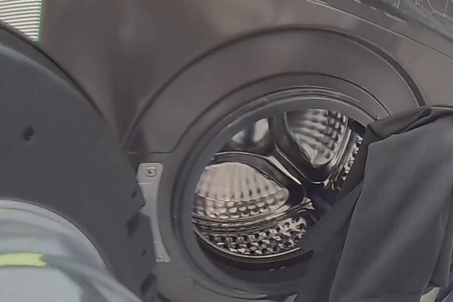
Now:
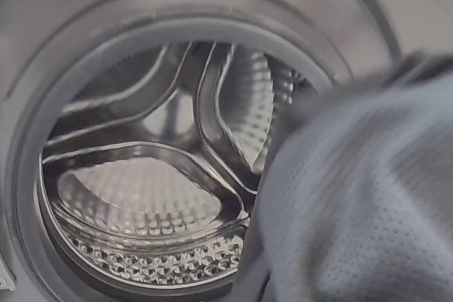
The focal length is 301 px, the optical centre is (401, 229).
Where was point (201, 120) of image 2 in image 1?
[273, 133]
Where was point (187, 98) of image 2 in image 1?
[263, 120]
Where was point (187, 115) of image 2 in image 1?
[262, 129]
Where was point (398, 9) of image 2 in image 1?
[417, 67]
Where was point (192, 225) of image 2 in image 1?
[264, 209]
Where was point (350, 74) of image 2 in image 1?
[388, 114]
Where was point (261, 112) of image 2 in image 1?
[319, 120]
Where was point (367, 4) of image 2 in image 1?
[395, 69]
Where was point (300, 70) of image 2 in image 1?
[354, 119]
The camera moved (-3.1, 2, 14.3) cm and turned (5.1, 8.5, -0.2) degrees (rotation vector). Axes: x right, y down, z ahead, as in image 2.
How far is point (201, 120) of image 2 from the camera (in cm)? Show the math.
Match in image 1: (273, 133)
Lens distortion: too large to triangulate
Depth ≈ 40.7 cm
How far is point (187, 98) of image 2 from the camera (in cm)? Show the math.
Match in image 1: (263, 120)
Lens distortion: too large to triangulate
Depth ≈ 37.4 cm
